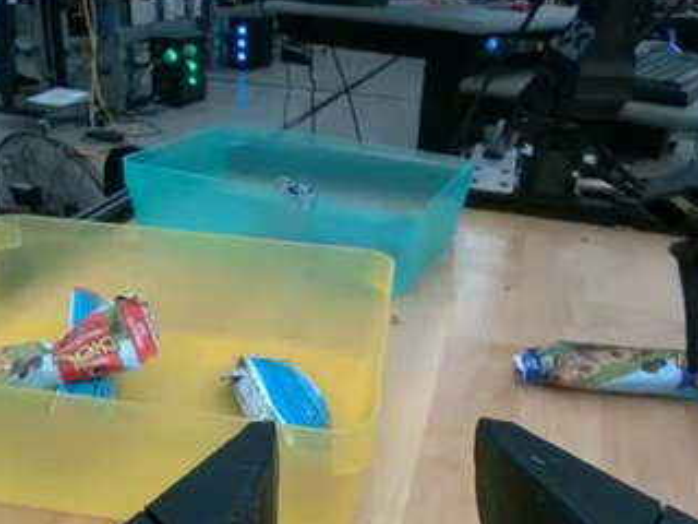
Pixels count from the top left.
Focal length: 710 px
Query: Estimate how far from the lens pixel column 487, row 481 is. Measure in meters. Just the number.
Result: 0.099
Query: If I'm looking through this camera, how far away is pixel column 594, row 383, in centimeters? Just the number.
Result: 42.0
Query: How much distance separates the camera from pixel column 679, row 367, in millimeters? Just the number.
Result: 418
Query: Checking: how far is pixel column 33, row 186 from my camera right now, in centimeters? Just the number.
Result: 194.9
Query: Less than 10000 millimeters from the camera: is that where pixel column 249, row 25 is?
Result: yep
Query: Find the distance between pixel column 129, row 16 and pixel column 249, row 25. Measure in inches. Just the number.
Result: 36.6
